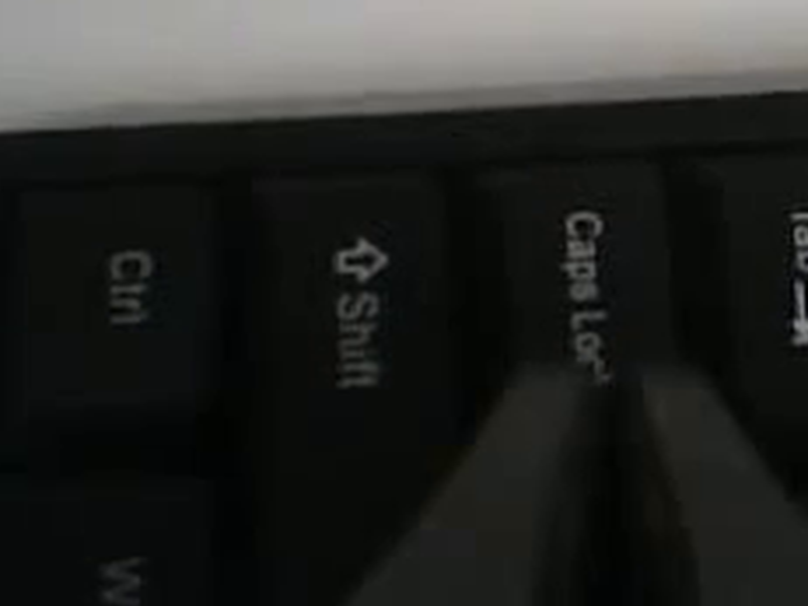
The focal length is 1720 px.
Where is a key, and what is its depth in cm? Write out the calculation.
Location: (582, 271)
Edges: (497, 284), (667, 265)
Apparent span = sqrt((667 - 497)**2 + (284 - 265)**2) = 171 px
True span ~ 1.4 cm
Depth = focal length * true span / apparent span = 1720 * 1.4 / 171 = 14.1 cm
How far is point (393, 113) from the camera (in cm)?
15.1
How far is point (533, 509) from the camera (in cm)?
9.3
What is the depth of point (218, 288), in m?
0.141
